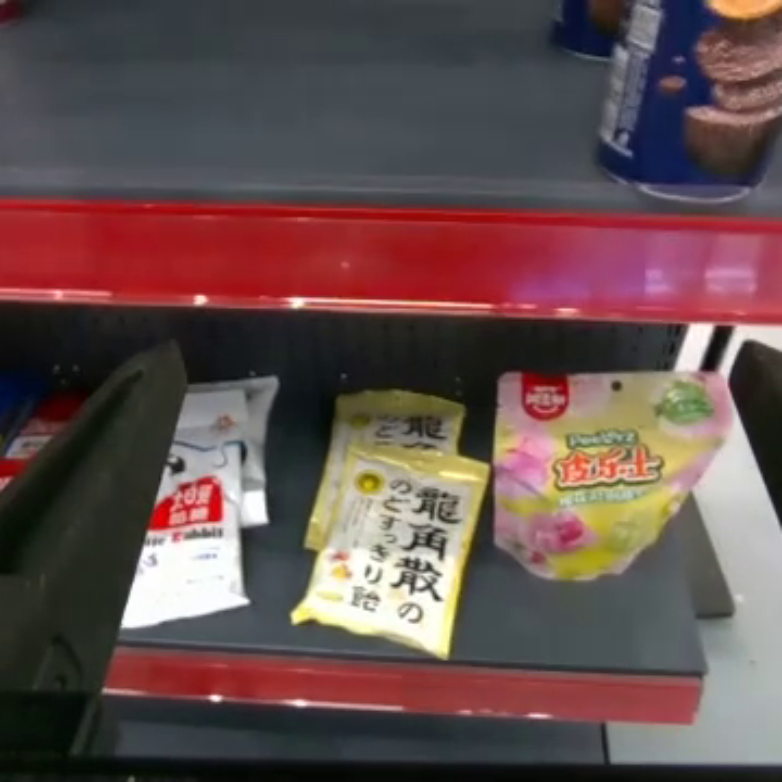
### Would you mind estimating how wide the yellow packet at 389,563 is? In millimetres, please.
122 millimetres

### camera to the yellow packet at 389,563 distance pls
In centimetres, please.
61.6 centimetres

